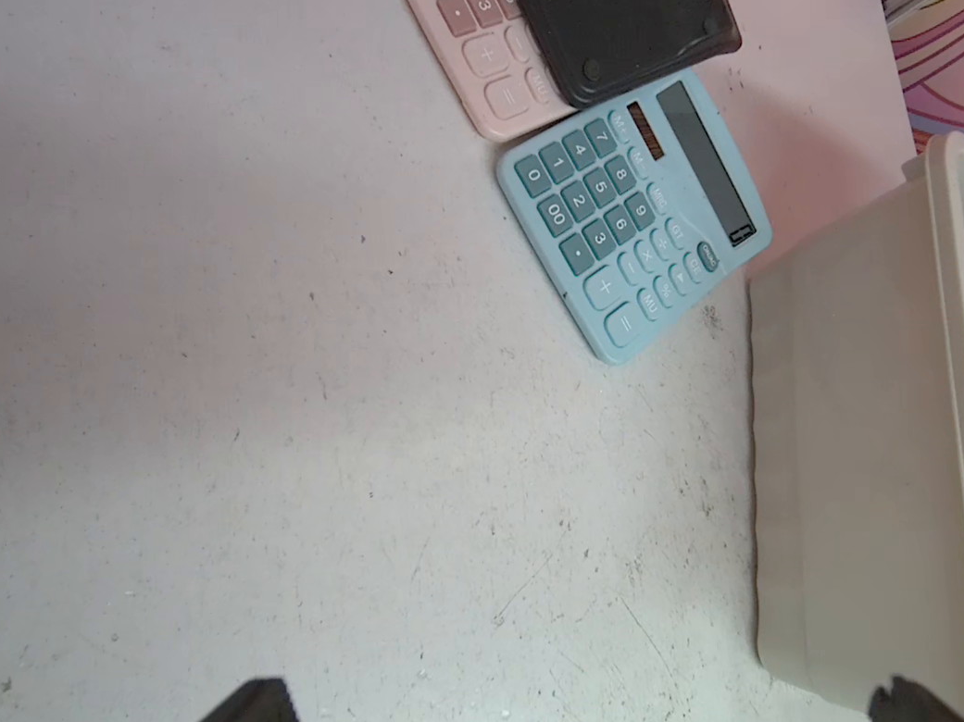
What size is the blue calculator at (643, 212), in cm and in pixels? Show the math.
True span ≈ 11.7 cm
Opposite edges: (587, 109), (693, 305)
Span in the image = sqrt((693 - 587)^2 + (305 - 109)^2) = 223 px
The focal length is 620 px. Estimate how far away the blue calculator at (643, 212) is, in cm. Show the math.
Depth = focal length * true span / span in the image = 620 * 11.7 / 223 = 32.5 cm
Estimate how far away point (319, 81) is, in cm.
27.2
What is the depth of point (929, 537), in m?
0.286
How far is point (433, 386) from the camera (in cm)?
27.5
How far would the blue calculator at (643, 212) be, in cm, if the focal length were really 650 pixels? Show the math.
Depth = focal length * true span / span in the image = 650 * 11.7 / 223 = 34.1 cm
